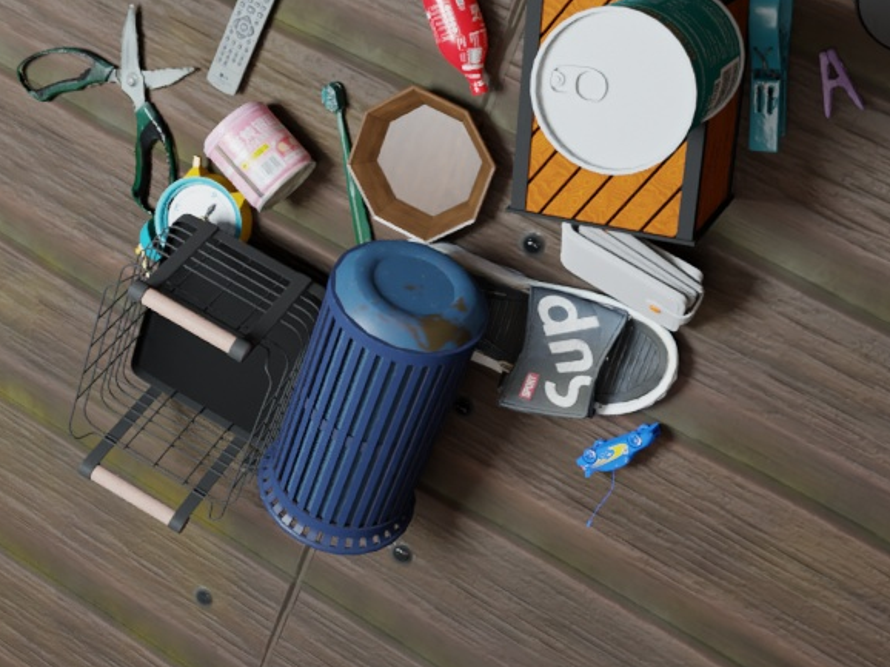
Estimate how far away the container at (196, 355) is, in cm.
122.7
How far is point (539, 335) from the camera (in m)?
1.14
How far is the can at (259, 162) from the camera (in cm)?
122.5
